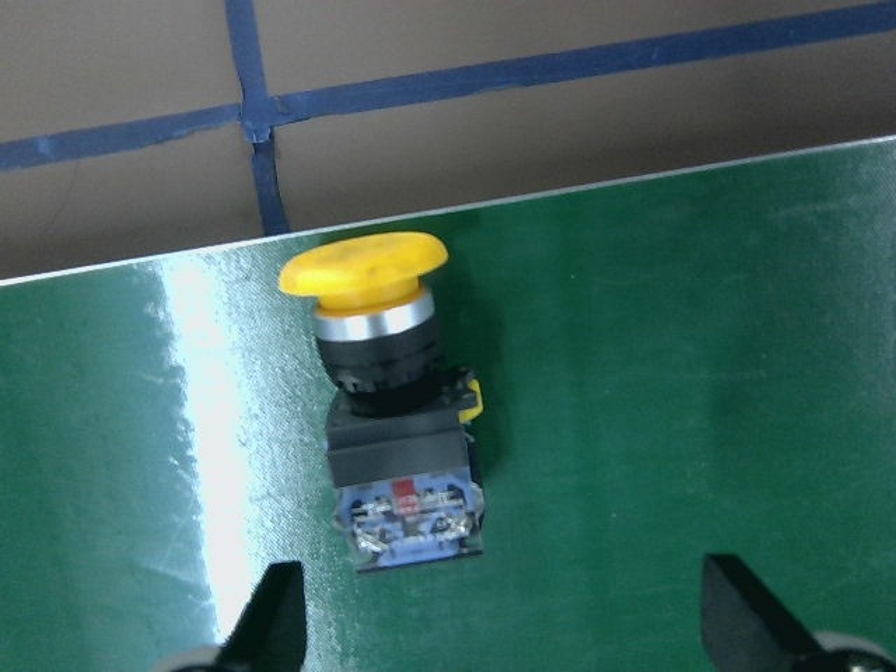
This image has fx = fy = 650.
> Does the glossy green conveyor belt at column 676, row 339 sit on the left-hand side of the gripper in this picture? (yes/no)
No.
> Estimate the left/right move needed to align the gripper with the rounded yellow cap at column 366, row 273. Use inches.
Estimate: 1.2 inches to the left.
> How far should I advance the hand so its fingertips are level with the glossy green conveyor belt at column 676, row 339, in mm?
Approximately 21 millimeters.
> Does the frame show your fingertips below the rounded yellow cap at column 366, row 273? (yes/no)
Yes.
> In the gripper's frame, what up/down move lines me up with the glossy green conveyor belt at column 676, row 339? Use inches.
Move the gripper 2.2 inches up.
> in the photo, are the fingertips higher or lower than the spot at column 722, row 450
The fingertips are lower in the photo.
